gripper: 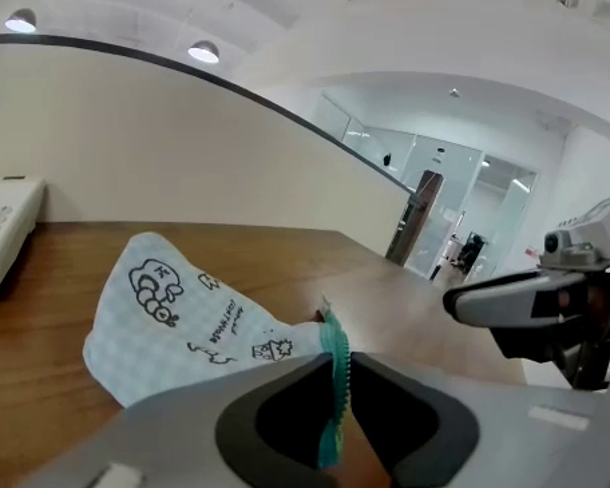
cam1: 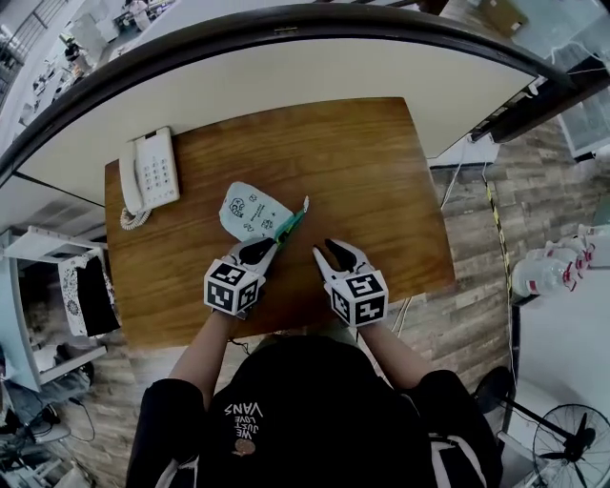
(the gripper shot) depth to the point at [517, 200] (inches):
85.0
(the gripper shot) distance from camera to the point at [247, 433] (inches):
1.7
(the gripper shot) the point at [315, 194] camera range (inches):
21.9
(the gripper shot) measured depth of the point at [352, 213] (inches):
27.9
